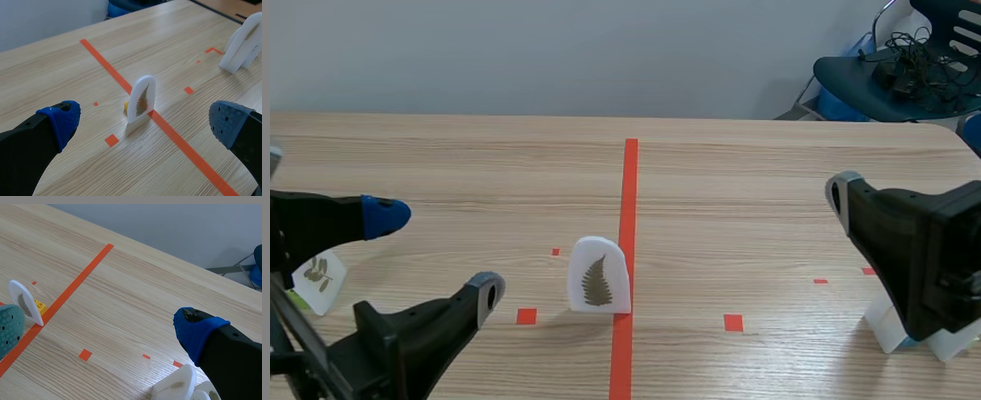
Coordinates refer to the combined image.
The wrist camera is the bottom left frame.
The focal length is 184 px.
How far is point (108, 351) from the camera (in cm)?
36.5
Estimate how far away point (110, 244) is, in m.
0.548
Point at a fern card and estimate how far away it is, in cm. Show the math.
Pixel: (23, 300)
Edges: (8, 283), (42, 319)
Span in the image = √((42 - 8)² + (319 - 283)²) = 50 px
True span ≈ 8.9 cm
Distance from the camera = focal length × true span / span in the image = 184 × 8.9 / 50 = 32.8 cm
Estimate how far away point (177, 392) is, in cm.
22.5
